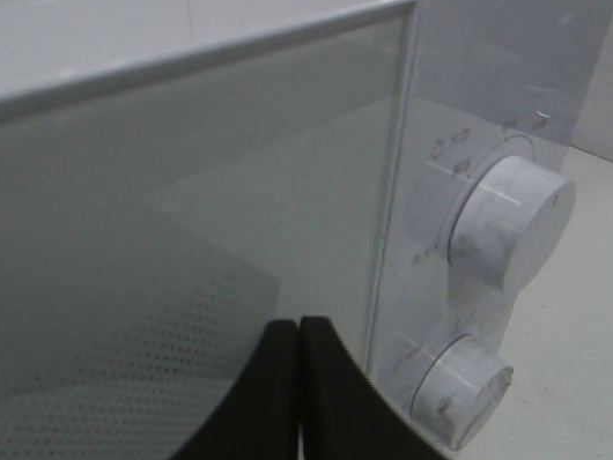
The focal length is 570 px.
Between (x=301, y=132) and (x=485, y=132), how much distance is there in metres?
0.069

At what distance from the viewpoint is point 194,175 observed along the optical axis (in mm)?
90

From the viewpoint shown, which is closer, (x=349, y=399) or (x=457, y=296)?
(x=349, y=399)

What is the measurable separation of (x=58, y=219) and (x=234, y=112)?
0.031m

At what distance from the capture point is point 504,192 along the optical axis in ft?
0.517

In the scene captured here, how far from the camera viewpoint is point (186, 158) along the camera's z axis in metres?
0.087

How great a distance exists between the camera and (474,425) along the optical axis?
212 millimetres

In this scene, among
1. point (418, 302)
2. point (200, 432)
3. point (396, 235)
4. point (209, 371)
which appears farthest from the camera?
point (418, 302)

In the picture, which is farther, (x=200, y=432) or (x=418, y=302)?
(x=418, y=302)

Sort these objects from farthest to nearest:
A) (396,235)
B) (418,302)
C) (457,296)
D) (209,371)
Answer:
1. (457,296)
2. (418,302)
3. (396,235)
4. (209,371)

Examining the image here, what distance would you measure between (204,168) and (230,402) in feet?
0.119

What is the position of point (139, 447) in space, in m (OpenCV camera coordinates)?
(-0.031, 0.040, 0.107)

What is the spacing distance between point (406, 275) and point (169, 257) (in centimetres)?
8.2

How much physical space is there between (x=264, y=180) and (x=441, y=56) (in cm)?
5.0

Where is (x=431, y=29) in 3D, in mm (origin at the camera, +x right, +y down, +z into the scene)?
(25, -41, 115)

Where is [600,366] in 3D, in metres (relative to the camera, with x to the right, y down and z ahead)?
(0.183, 0.085, 0.370)

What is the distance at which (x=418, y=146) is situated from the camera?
131 millimetres

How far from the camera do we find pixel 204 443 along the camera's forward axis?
0.076 metres

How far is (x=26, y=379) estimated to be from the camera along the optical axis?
3.30 inches

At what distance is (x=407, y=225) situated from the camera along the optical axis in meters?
0.146

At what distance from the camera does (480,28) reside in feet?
0.416

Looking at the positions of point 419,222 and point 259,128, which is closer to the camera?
point 259,128
